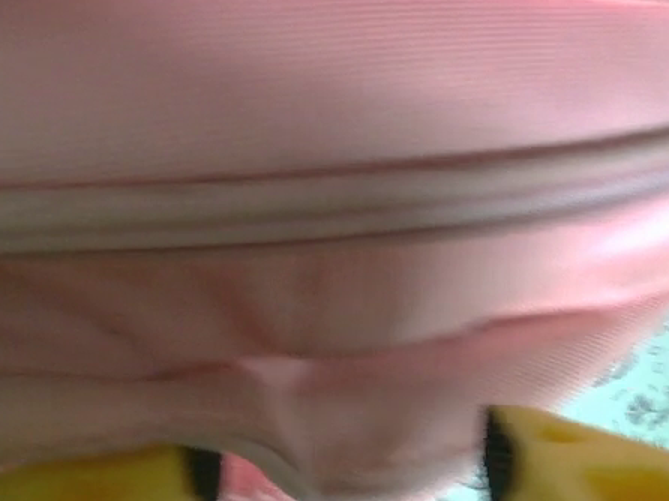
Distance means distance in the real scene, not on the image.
| the point at x=603, y=434 / the point at x=537, y=141 distance | 16 cm |
| Euclidean distance the point at x=23, y=78 to the point at x=98, y=77 | 2 cm |
| greater camera distance (the point at x=495, y=27, the point at x=18, y=0) | the point at x=495, y=27 |
| distance from camera to the point at x=23, y=78 | 14 cm |
| the point at x=102, y=53 z-depth | 15 cm |
| the point at x=537, y=141 to the point at x=98, y=77 depth separation | 7 cm |
| lens-to-point at x=603, y=434 distance | 8 cm |
| the point at x=18, y=0 / the point at x=495, y=27 distance | 16 cm |
